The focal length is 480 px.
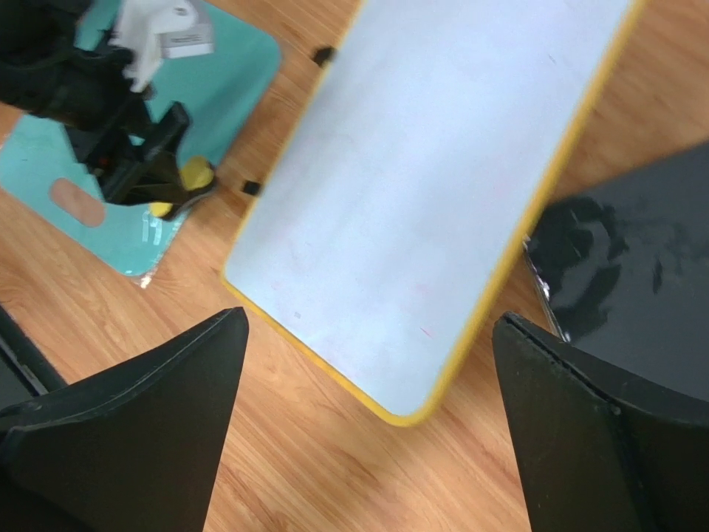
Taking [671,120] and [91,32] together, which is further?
[91,32]

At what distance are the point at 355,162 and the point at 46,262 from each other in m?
0.388

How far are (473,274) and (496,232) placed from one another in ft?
0.093

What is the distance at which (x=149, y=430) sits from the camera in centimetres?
8.8

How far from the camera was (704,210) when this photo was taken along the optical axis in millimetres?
401

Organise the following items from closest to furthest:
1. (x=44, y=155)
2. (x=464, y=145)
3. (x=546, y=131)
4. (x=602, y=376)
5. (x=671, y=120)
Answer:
1. (x=602, y=376)
2. (x=546, y=131)
3. (x=464, y=145)
4. (x=671, y=120)
5. (x=44, y=155)

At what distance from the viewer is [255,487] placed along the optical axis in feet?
1.525

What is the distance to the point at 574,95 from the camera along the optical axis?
269 millimetres

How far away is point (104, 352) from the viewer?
1.693ft

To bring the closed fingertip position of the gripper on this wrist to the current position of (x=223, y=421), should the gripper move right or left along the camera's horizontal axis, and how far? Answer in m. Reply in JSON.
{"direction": "left", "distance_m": 0.039}

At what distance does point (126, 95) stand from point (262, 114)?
0.562ft

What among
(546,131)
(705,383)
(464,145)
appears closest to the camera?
(546,131)

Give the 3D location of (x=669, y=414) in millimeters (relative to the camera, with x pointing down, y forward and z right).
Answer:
(21, 66, 45)

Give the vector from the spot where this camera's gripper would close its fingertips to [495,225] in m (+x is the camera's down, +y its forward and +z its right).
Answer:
(-0.041, 0.133, 0.080)

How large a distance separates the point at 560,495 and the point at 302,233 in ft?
1.078

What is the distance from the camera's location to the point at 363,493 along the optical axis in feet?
1.453

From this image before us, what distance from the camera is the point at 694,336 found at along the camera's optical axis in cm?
39.7

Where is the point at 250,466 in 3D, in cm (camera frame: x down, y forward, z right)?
(19.6, 46.8, -10.1)

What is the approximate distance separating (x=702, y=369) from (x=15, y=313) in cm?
69.7

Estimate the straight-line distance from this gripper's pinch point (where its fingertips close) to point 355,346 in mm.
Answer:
175

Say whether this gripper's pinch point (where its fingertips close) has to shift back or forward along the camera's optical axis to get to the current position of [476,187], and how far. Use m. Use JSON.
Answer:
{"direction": "forward", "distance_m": 0.152}

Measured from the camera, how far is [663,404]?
0.074 meters

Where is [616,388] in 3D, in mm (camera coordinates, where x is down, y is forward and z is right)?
(22, 83, 47)

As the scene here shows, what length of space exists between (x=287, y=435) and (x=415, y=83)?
341 millimetres

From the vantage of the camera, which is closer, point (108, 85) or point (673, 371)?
point (108, 85)

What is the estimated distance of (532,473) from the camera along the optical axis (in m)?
0.112

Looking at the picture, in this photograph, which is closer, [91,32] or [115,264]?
[115,264]
